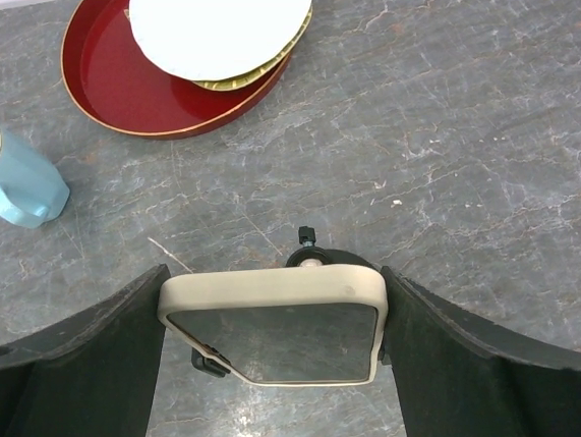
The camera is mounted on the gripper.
Tell me the distance from the viewpoint to the point at (573, 97). Answer: Depth: 40 centimetres.
How much greater is the camera distance to the point at (507, 130) than to the point at (330, 272)? Answer: By about 27 centimetres.
Distance from camera: which is greater, the point at (479, 193) or the point at (129, 99)? Answer: The point at (129, 99), I'd say.
